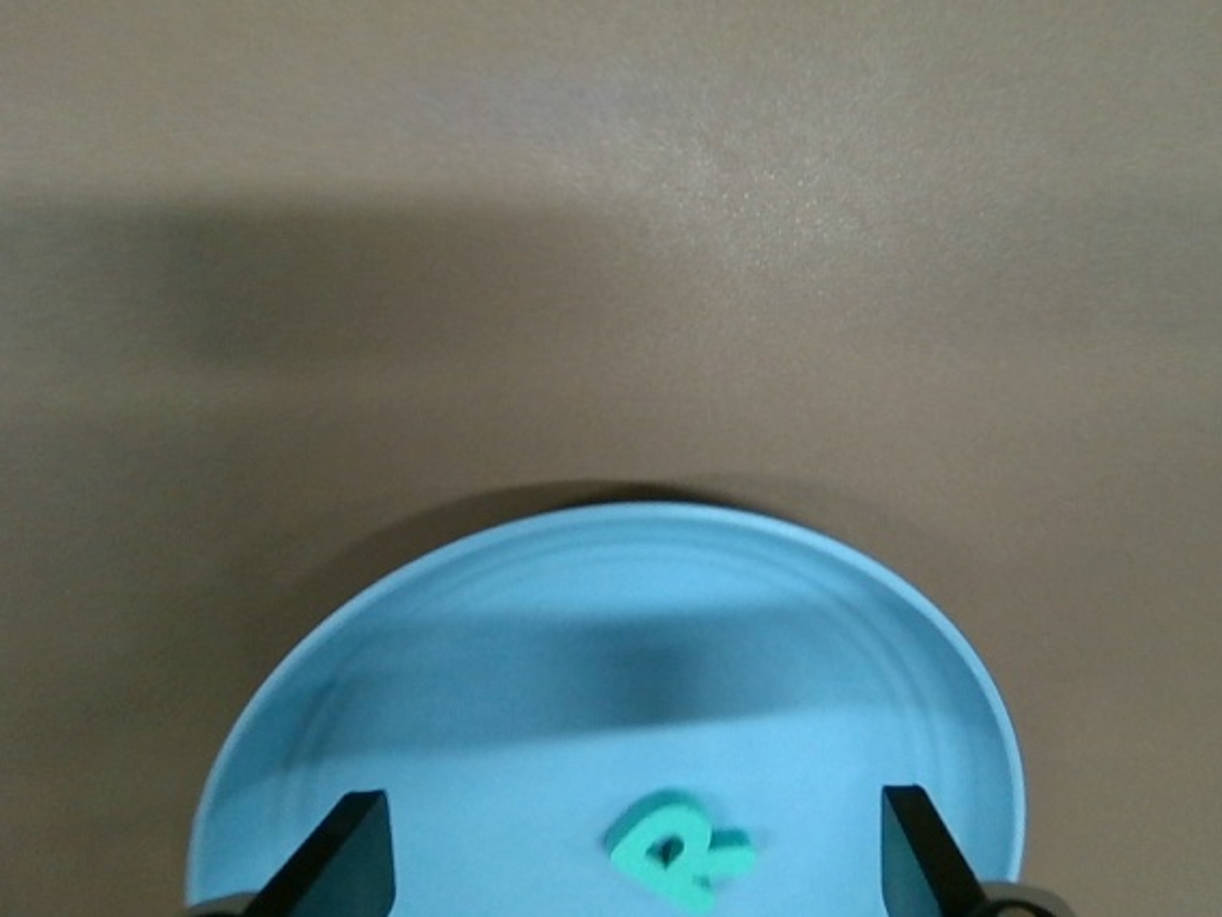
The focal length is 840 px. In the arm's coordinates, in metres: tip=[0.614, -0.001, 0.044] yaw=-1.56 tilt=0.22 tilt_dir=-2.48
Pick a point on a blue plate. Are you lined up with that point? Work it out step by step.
Blue plate: at (566, 666)
Spot straight below the gripper: (624, 692)
Error right in the picture ≈ -0.014 m
Error up in the picture ≈ 0.009 m
Picture right, in the arm's axes = (cos(yaw), sin(yaw)) = (cos(-1.56), sin(-1.56)) = (0.011, -1.000)
Picture up, in the arm's axes = (-sin(yaw), cos(yaw)) = (1.000, 0.011)
Move = error right × picture right + error up × picture up = -0.014 × (0.011, -1.000) + 0.009 × (1.000, 0.011) = (0.009, 0.014) m
Goal = tip + move = (0.614, -0.001) + (0.009, 0.014) = (0.623, 0.013) m
Distance to move = √(0.009² + 0.014²) = 0.017 m
Lined up (within 0.02 m)? 0.017 < 0.02, so yes
